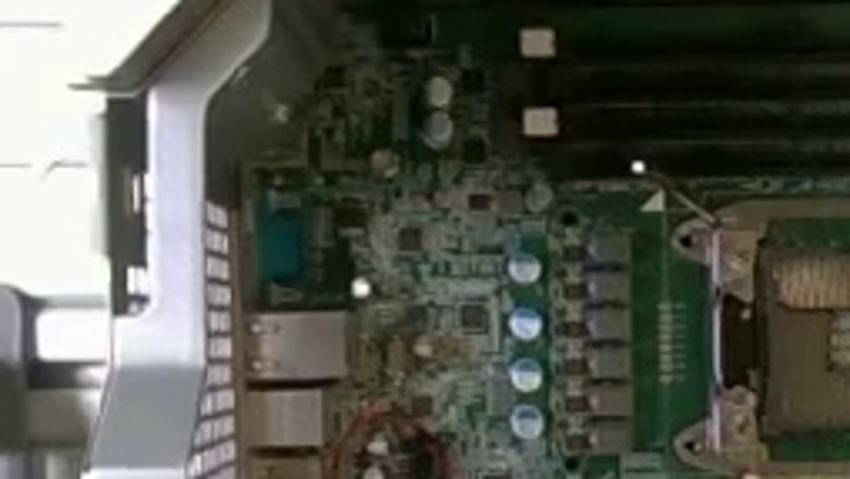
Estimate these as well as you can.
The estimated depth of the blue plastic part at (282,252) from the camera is 35.3 centimetres.
